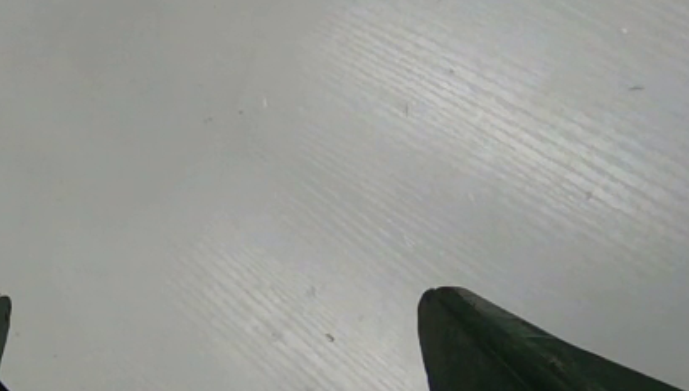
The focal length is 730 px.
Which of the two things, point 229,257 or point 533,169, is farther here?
point 229,257

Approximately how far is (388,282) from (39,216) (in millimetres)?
205

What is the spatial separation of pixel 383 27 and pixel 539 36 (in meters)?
0.068

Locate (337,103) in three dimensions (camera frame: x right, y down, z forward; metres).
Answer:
(-0.004, -0.043, 0.349)

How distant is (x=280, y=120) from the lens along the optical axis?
35.7 centimetres

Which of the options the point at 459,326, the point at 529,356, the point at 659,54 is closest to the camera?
the point at 529,356

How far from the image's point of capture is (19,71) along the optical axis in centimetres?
41.2

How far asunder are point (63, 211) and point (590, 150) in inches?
10.57

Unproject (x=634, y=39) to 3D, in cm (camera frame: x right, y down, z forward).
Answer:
(11.4, -6.3, 31.5)

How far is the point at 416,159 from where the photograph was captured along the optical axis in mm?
335

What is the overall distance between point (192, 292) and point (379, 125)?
0.408 ft

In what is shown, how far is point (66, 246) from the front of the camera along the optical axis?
388 mm

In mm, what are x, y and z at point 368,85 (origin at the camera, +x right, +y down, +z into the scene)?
(10, -51, 346)

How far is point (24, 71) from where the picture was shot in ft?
1.347

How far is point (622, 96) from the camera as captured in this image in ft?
1.029

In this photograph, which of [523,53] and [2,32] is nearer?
[523,53]

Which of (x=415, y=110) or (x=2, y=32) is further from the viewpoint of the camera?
(x=2, y=32)

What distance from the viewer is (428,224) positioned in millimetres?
331

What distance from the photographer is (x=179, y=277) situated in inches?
14.36

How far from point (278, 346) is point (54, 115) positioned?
0.188m

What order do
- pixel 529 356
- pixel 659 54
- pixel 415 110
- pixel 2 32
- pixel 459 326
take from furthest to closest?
pixel 2 32
pixel 415 110
pixel 659 54
pixel 459 326
pixel 529 356

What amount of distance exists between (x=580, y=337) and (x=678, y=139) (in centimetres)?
8.6

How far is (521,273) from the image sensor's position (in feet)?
1.041
